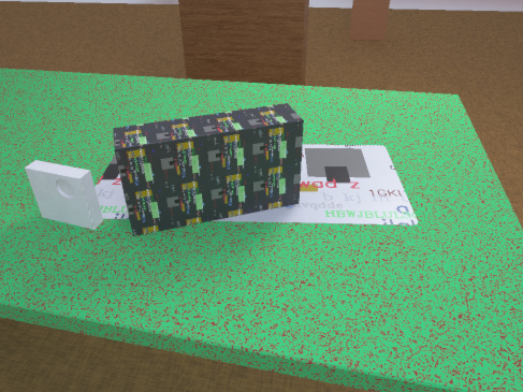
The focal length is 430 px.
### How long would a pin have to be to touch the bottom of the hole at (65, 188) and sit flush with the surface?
4 mm

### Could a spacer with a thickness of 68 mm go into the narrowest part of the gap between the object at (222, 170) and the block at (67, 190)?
no

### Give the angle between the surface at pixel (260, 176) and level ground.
90°

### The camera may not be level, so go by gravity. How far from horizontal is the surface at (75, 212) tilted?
90°

